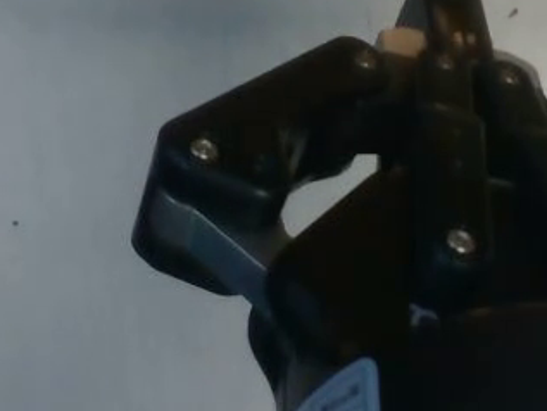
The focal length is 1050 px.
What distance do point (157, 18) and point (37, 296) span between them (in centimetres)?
14.0

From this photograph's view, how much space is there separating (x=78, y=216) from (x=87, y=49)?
0.075 m

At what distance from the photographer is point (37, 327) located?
0.473 m

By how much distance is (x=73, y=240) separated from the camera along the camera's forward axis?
1.484ft

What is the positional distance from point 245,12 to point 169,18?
0.030 metres

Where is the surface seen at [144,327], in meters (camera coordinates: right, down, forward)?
(-0.057, 0.054, 0.468)

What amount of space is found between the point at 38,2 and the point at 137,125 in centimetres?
6.1

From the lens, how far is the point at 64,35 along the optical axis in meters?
0.413

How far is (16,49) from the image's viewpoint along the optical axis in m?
0.417

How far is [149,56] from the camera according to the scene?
0.413 m

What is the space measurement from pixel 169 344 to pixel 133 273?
3.8 cm

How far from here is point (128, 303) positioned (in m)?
0.464

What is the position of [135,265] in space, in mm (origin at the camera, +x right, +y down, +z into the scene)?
(-60, 26, 455)

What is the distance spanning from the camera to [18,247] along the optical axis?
45.6 cm

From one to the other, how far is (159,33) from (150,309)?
12.6cm

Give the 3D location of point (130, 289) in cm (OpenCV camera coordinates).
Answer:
(-6.2, 3.6, 46.1)

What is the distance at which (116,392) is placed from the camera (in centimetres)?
48.5

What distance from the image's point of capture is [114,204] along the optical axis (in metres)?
0.443
